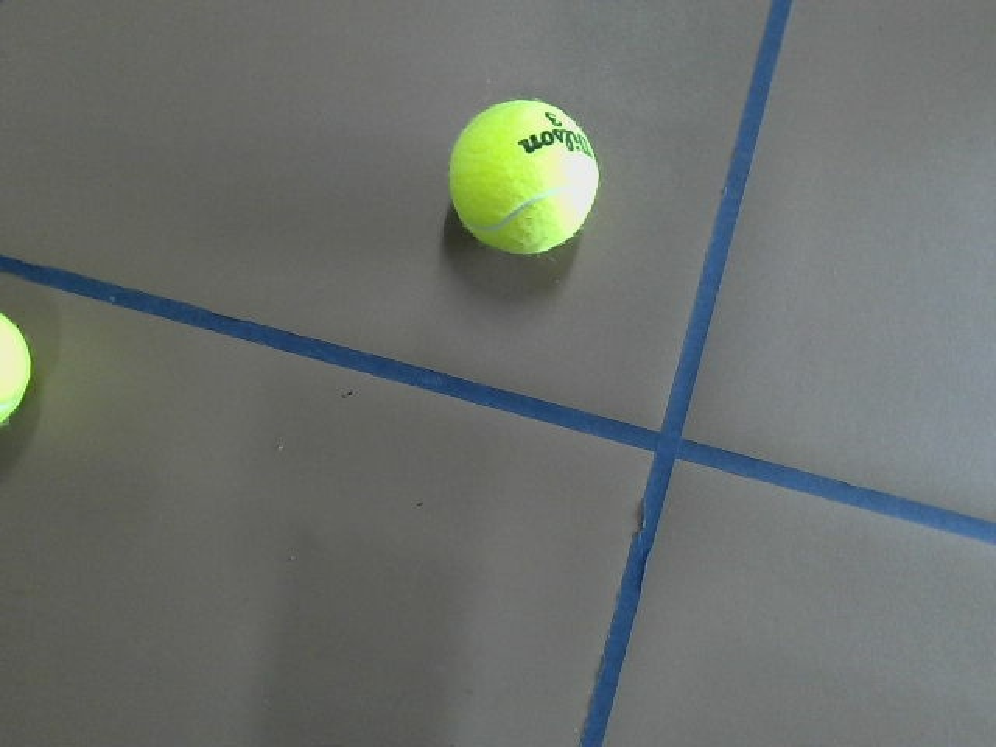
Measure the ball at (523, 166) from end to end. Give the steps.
True size ≈ 6.5 cm
Opposite edges: (523, 100), (523, 252)
Size in the image = 252 - 100 = 152 px
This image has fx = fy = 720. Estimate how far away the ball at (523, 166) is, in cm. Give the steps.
Distance from the camera = focal length × true size / size in the image = 720 × 6.5 / 152 = 30.8 cm
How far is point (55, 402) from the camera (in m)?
0.362
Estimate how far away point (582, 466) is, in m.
0.354
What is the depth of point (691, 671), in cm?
34.4
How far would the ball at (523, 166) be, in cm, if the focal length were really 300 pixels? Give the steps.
Distance from the camera = focal length × true size / size in the image = 300 × 6.5 / 152 = 12.8 cm
